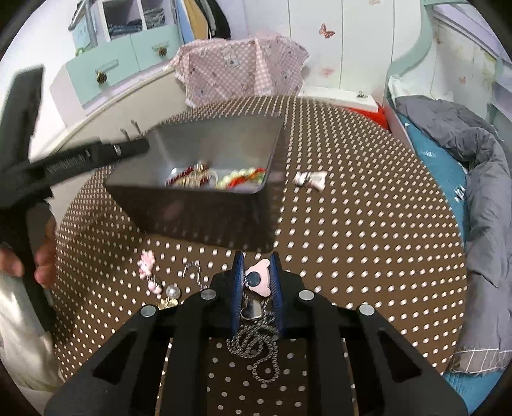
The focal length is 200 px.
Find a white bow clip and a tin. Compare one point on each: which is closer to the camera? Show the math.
White bow clip: at (310, 179), depth ≈ 18.5 cm
Tin: at (204, 204), depth ≈ 11.6 cm
Compare the depths: 11.6 < 18.5
Closer to the camera: tin
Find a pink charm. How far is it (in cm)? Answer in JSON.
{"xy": [148, 270], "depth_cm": 14.3}
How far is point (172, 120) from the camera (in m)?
0.354
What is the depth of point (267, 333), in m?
0.108
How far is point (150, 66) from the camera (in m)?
0.731
